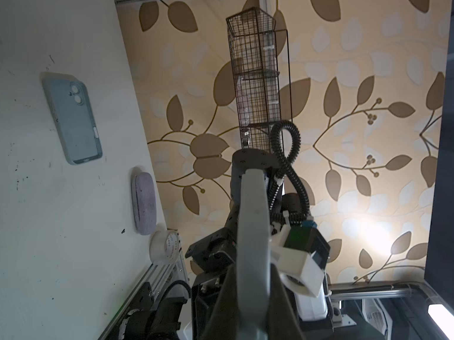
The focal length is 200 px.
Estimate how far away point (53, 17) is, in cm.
36.6
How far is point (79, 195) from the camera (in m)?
0.385
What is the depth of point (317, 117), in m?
0.636
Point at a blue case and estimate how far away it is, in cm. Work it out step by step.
Location: (65, 90)
Endpoints: (54, 121), (91, 109)
Size in pixels = sqrt((91 - 54)**2 + (121 - 109)**2) = 39 px
Real size ~ 7.4 cm
Distance = focal length * real size / size in pixels = 200 * 7.4 / 39 = 37.9 cm
